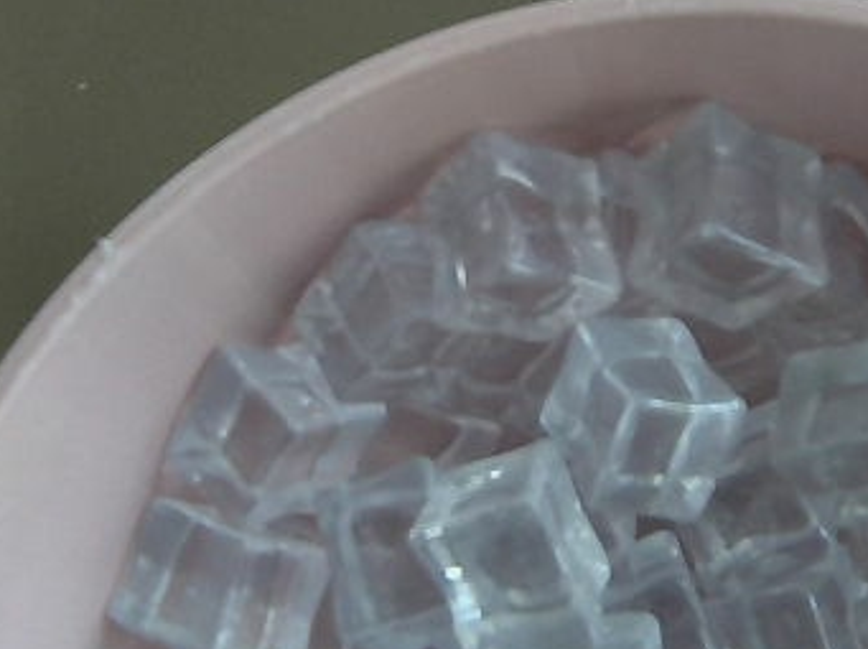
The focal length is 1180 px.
Prompt: Please work out how wide the ice seen at (x=645, y=426) is. [inches] Tell me briefly.
Response: Looks like 1.1 inches.

Prompt: What distance is the ice seen at (x=645, y=426) from the camera at, in inches? Tell me briefly.
Response: The camera is 6.9 inches from the ice seen at (x=645, y=426).

